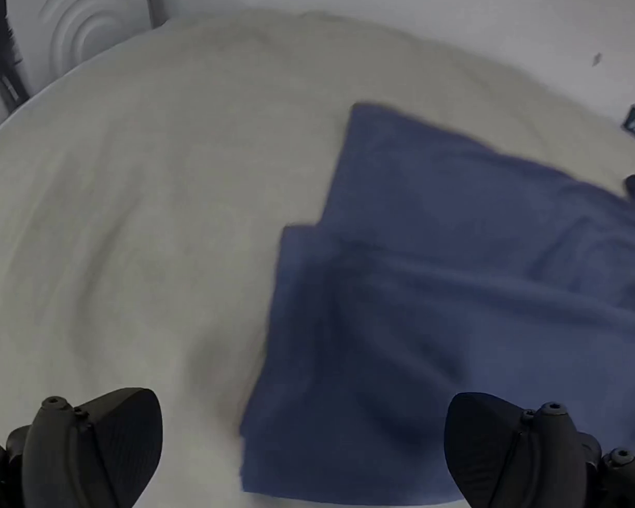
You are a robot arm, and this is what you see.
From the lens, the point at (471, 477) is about 7cm away.
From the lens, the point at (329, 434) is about 13cm away.
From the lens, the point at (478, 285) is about 18cm away.
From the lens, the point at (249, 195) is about 22cm away.
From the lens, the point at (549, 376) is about 15cm away.
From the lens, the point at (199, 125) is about 27cm away.
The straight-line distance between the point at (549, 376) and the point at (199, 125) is 37cm.
